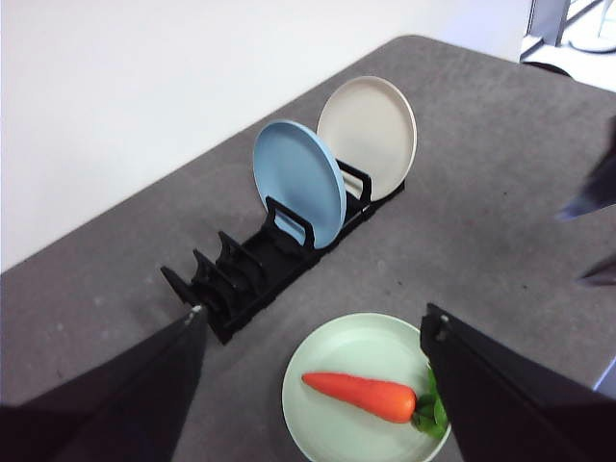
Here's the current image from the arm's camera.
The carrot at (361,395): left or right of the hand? right
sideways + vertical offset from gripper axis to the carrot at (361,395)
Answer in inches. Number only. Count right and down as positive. 2.1, 11.0
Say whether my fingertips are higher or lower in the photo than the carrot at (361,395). higher
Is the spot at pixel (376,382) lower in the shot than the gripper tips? yes
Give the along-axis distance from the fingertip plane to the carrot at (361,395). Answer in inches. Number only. 11.4
